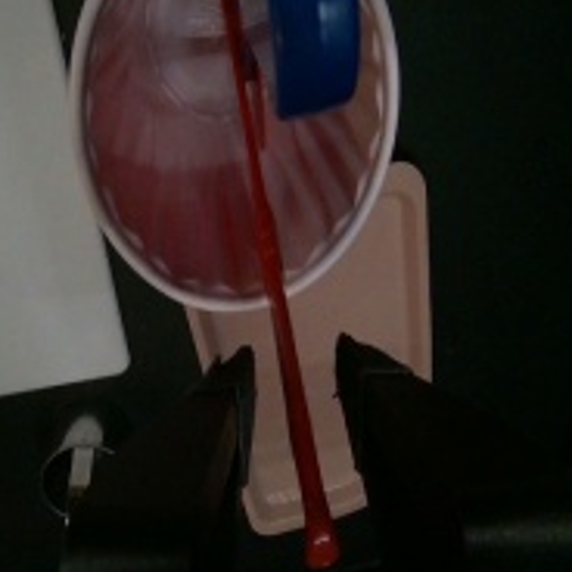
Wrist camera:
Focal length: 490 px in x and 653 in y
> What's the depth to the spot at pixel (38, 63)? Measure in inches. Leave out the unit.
9.1
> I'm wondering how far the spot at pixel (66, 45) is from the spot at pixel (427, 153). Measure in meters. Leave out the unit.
0.201
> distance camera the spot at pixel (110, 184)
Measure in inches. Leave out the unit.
6.3
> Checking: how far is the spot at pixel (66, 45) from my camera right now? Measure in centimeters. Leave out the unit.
23.2
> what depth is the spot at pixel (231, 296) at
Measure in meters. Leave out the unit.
0.179
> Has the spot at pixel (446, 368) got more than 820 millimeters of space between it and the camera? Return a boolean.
false
